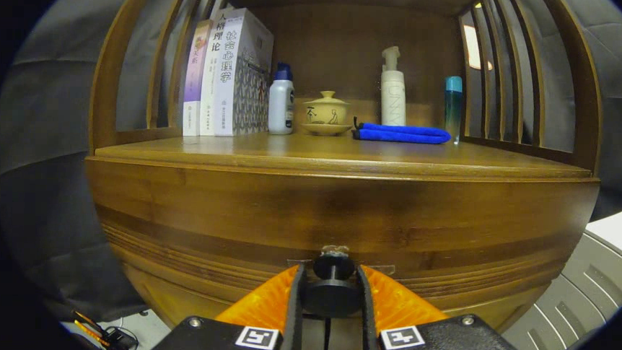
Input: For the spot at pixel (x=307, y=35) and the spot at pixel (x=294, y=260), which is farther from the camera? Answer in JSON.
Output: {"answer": "spot at pixel (x=307, y=35)"}
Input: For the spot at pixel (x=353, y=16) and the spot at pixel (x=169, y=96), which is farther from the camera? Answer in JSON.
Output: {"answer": "spot at pixel (x=353, y=16)"}
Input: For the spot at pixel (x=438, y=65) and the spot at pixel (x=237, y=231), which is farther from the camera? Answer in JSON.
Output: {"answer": "spot at pixel (x=438, y=65)"}
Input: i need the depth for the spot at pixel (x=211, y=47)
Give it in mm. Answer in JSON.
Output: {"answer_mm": 307}
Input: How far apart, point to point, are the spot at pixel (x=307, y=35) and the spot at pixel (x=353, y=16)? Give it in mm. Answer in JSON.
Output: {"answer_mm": 120}
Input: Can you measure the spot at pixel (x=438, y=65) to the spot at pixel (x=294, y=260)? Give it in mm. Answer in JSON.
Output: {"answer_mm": 527}
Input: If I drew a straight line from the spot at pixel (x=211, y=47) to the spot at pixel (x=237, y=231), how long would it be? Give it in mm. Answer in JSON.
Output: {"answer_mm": 337}
